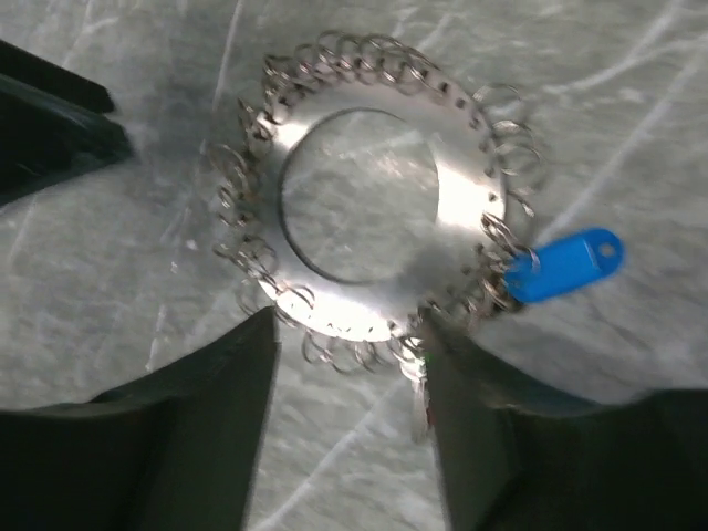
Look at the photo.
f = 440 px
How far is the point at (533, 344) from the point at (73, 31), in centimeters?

32.9 centimeters.

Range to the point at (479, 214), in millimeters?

199 millimeters.

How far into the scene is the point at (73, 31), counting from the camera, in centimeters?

27.4 centimeters.

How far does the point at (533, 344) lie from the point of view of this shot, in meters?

0.195 meters.

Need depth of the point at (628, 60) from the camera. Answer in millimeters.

175 millimeters.

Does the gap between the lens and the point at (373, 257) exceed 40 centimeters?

No.

